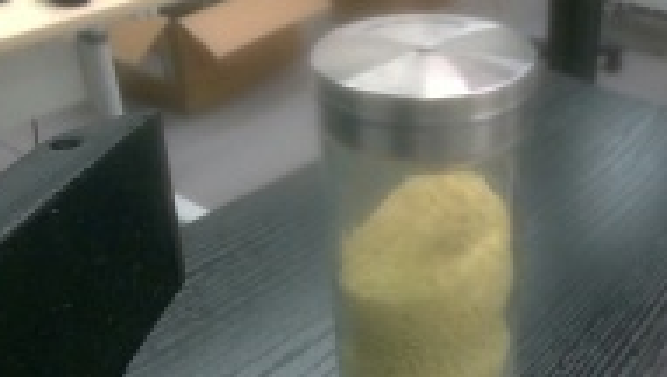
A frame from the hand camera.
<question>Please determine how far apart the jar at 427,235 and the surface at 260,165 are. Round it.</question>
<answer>approx. 6 feet</answer>
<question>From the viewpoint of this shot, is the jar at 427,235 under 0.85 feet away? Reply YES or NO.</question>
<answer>YES</answer>
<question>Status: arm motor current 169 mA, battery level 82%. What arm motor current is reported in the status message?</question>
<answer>169 mA.</answer>
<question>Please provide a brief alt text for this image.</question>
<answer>A clear cylindrical jar with a metallic lid, partly filled with a yellowish substance, stands on a dark wood-grain surface.</answer>
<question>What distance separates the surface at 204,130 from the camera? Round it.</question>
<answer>approx. 7 feet</answer>
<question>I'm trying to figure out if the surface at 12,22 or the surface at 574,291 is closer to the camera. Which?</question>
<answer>the surface at 574,291</answer>
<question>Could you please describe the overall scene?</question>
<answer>A transparent container with a silver lid and yellowish contents stands on a dark surface with a wood-grain texture. A black object is visible at the left edge. An open cardboard box and part of a light-coloured table appear in the background.</answer>
